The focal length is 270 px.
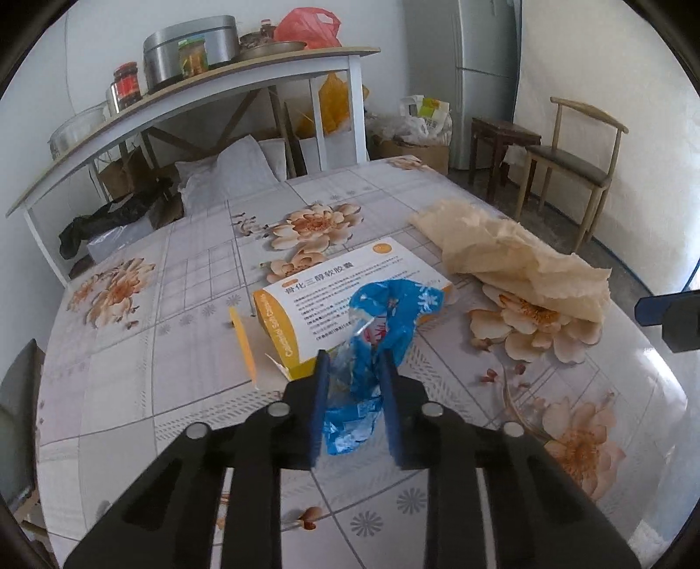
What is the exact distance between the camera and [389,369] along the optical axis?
0.326ft

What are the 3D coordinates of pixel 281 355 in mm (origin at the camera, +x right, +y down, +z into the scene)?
(-37, 33, 138)

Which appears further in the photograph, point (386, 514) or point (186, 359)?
point (186, 359)

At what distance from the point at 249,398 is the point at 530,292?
215mm

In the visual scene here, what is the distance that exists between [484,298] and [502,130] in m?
1.275

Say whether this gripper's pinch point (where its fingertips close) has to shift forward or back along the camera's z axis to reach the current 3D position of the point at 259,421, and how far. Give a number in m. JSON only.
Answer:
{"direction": "back", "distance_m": 0.063}

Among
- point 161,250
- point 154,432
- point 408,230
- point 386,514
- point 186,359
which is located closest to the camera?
point 386,514

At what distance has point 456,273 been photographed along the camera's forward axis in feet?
0.710

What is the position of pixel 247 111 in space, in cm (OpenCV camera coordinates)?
(-63.3, -112.4, 127.9)

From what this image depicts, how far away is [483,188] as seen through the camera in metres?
1.381

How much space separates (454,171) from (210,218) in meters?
1.670

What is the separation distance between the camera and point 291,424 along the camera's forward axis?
7.0 centimetres

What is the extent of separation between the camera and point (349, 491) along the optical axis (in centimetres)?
10.9

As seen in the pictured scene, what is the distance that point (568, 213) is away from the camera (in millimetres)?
1117

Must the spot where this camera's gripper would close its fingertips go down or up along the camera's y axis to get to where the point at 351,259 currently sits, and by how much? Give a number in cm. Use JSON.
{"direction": "up", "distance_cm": 5.9}

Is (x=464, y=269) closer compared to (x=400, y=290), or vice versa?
(x=400, y=290)

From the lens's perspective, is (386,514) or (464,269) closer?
(386,514)

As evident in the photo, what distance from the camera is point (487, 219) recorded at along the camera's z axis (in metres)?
0.262

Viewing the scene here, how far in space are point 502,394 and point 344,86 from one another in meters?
1.622

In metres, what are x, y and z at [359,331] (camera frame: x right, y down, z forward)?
(0.004, 0.016, 0.119)

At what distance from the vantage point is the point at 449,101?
1.300 metres

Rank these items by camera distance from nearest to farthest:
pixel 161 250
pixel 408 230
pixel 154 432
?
pixel 154 432 < pixel 408 230 < pixel 161 250

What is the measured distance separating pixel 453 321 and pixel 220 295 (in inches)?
7.70

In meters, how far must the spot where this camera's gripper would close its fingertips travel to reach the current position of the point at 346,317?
0.031

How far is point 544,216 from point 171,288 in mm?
1634

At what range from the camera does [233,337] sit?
18.7 centimetres

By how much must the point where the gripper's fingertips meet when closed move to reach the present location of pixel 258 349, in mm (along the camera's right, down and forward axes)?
(-52, -3, 14)
